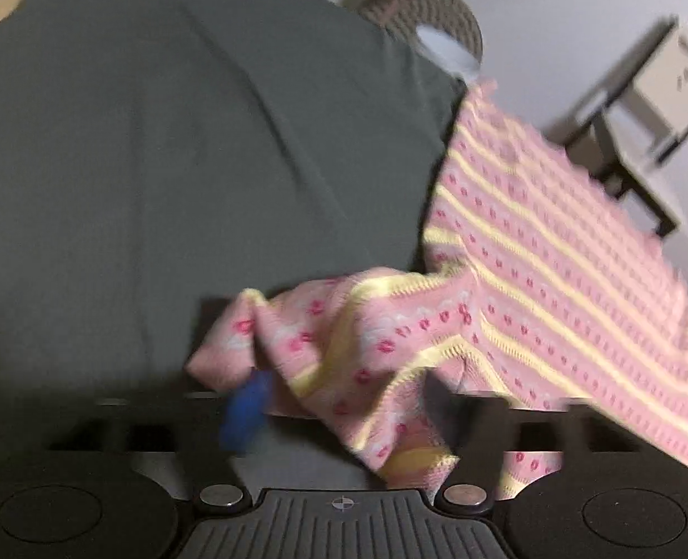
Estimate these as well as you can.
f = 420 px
the pink knitted blanket at 555,269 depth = 13.8 in
sensor-to-surface at 673,256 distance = 61.9 in
camera depth of the woven basket at 427,13 = 48.1 in
front-most of the surface at 180,51, the surface at 252,43 = the surface at 180,51
closer one (the surface at 371,94, the surface at 379,6) = the surface at 371,94
